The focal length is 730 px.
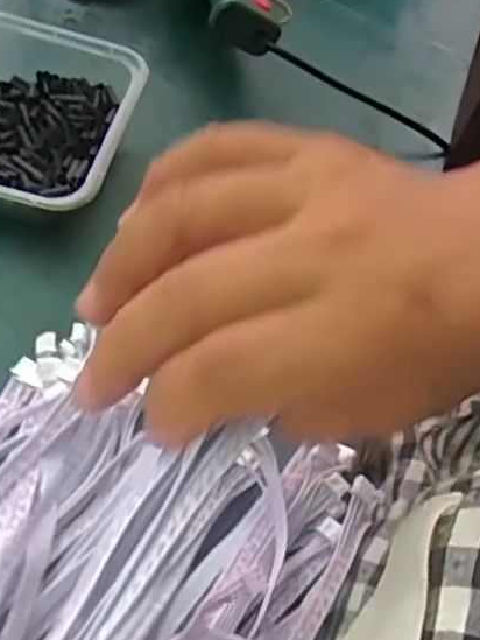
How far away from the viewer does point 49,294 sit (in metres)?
0.344

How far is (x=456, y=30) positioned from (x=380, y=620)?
401 millimetres

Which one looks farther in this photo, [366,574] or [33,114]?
[33,114]

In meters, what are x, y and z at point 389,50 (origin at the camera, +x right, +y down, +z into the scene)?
(0.098, -0.176, 0.463)

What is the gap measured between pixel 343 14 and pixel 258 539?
1.116 feet

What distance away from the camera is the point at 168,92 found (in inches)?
16.39

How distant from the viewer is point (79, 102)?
14.58 inches

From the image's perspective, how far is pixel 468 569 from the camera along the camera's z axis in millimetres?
165

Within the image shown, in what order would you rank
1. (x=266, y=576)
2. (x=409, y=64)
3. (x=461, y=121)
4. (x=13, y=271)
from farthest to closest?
(x=461, y=121), (x=409, y=64), (x=13, y=271), (x=266, y=576)

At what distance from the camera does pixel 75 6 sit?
1.419 feet

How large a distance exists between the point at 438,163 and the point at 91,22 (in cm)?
22.5

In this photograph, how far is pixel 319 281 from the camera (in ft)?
0.567

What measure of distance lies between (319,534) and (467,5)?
37.8cm

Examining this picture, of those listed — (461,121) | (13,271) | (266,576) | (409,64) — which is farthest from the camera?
(461,121)

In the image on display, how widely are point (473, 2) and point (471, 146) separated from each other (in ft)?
1.643

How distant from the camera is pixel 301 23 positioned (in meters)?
0.459

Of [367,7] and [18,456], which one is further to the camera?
[367,7]

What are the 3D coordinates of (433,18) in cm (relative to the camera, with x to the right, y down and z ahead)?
(13.1, -20.4, 47.6)

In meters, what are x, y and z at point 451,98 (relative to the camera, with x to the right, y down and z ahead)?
(0.129, -0.135, 0.434)

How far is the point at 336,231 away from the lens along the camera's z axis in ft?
0.585

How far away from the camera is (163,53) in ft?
1.394

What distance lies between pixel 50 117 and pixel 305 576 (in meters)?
0.249

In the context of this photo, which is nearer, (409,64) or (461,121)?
(409,64)
